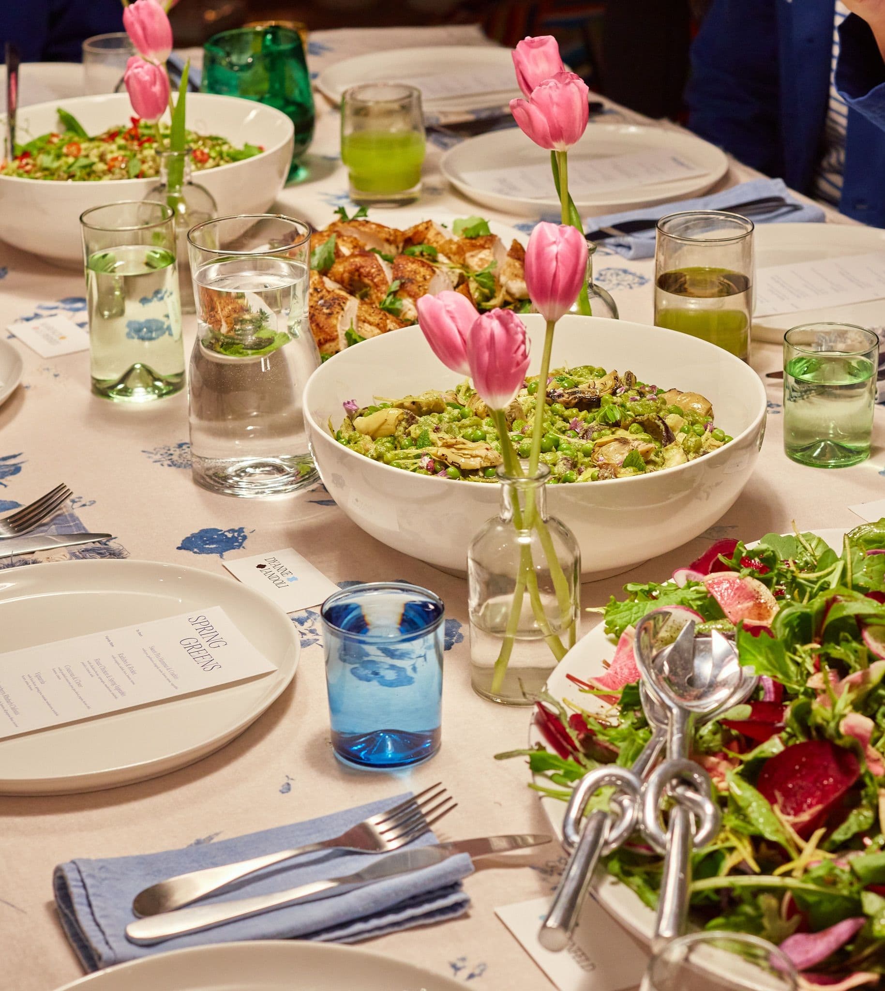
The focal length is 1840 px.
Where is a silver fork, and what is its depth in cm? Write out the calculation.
Location: (352, 838)
Edge pixels: (132, 907), (456, 803)
Apparent size = √((456 - 132)² + (907 - 803)²) = 340 px
Real size ≈ 18.8 cm
Distance = focal length · real size / apparent size = 1840 · 18.8 / 340 = 101.7 cm
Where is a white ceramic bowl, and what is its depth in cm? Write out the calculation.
Location: (586, 508)
Edge pixels: (312, 449), (760, 441)
Apparent size = √((760 - 312)² + (449 - 441)²) = 448 px
Real size ≈ 30.8 cm
Distance = focal length · real size / apparent size = 1840 · 30.8 / 448 = 126.5 cm
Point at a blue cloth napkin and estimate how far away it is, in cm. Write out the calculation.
Location: (320, 920)
Edge pixels: (58, 905), (472, 869)
Apparent size = √((472 - 58)² + (905 - 869)²) = 416 px
Real size ≈ 22.2 cm
Distance = focal length · real size / apparent size = 1840 · 22.2 / 416 = 98.2 cm
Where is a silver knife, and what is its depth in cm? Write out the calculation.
Location: (319, 890)
Edge pixels: (126, 935), (548, 836)
Apparent size = √((548 - 126)² + (935 - 836)²) = 433 px
Real size ≈ 22.9 cm
Distance = focal length · real size / apparent size = 1840 · 22.9 / 433 = 97.3 cm
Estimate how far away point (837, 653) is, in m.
1.033
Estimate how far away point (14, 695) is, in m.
1.161
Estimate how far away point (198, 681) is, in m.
1.172
